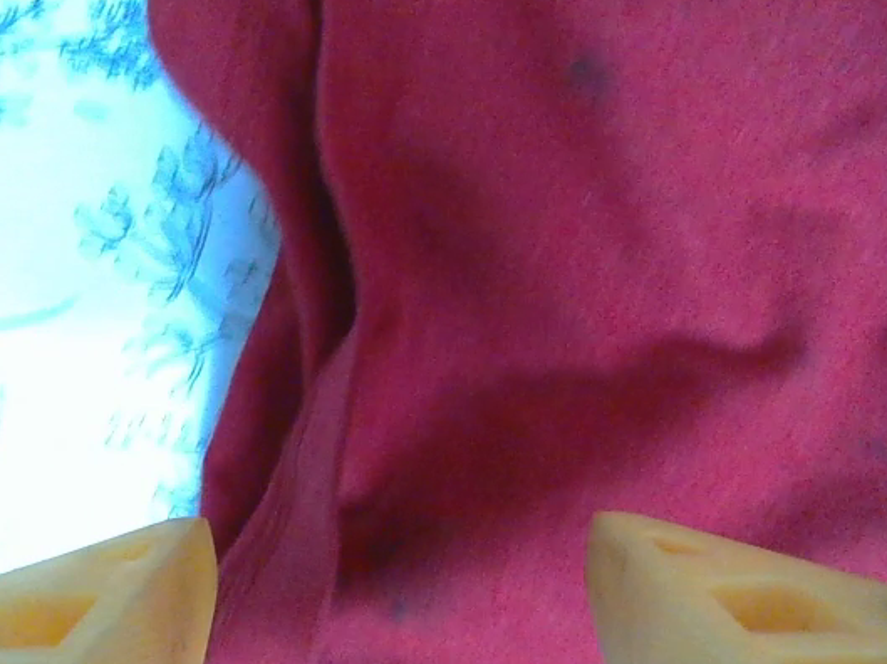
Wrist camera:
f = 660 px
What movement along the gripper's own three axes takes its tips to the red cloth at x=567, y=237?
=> 3.8cm right, 2.2cm up, 6.7cm forward.
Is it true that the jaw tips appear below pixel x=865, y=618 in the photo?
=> No.
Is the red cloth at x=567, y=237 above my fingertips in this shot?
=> Yes.
